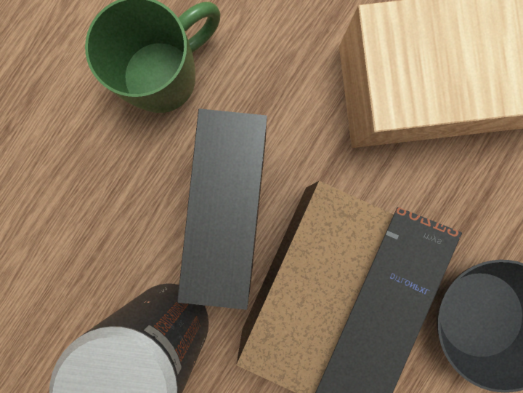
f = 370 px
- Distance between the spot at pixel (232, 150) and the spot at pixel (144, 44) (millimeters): 153
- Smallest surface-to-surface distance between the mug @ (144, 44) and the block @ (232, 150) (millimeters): 34
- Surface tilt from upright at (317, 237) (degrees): 90
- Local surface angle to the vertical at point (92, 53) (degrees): 1
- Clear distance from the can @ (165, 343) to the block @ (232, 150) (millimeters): 13
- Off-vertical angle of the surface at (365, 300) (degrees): 72
